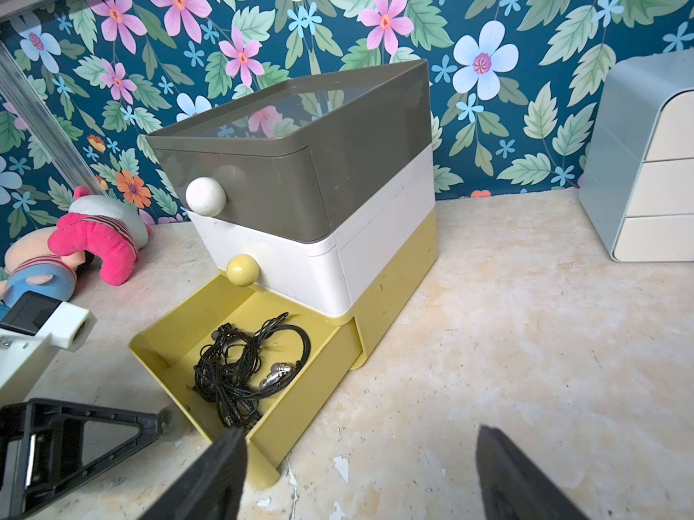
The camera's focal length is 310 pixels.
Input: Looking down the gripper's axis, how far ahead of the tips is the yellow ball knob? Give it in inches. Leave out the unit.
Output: 7.3
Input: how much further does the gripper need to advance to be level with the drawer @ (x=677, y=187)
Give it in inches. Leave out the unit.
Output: 9.1
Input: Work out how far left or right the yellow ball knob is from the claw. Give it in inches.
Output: 4.0 to the left
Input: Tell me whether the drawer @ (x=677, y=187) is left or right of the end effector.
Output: right
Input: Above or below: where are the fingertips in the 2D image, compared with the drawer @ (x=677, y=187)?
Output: below
